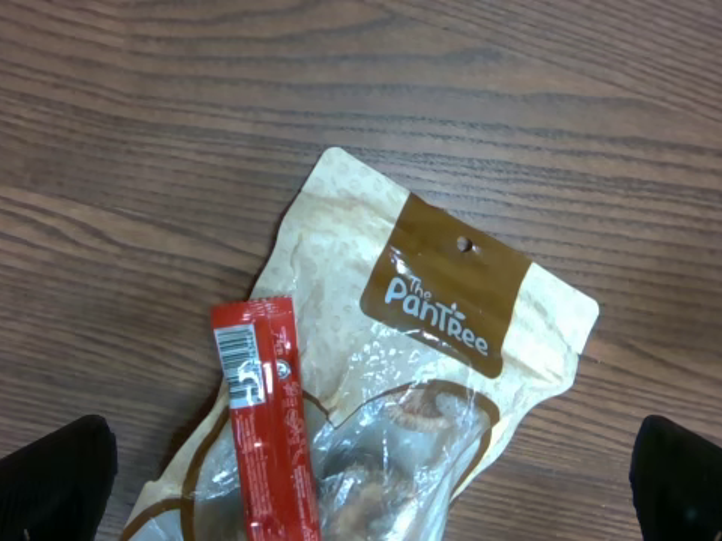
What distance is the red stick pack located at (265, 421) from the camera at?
about 19.4 cm
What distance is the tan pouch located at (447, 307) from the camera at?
about 21.1 cm
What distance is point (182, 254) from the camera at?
about 21.7 cm
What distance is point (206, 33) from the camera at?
about 21.5 cm
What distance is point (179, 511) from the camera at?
about 19.7 cm
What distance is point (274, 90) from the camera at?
about 22.0 cm
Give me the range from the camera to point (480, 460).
about 22.8 cm
